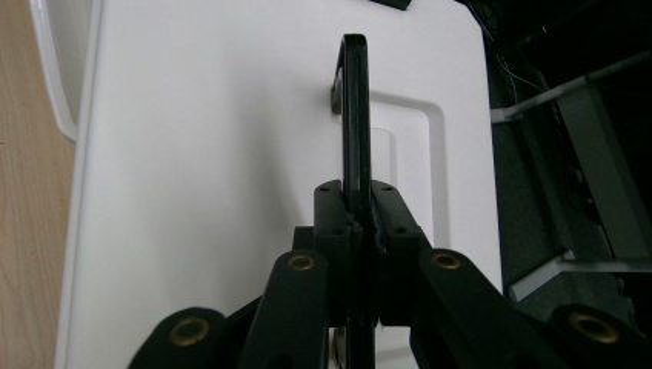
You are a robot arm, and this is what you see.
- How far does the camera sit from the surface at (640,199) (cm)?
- It's about 126 centimetres away.
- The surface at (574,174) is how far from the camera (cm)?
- It's about 170 centimetres away.
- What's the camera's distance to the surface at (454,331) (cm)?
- That's 5 centimetres.
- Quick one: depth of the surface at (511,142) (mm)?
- The camera is 1561 millimetres from the surface at (511,142).
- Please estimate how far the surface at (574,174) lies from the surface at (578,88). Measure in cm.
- approx 61 centimetres
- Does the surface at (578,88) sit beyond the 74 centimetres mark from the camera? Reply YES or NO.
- YES
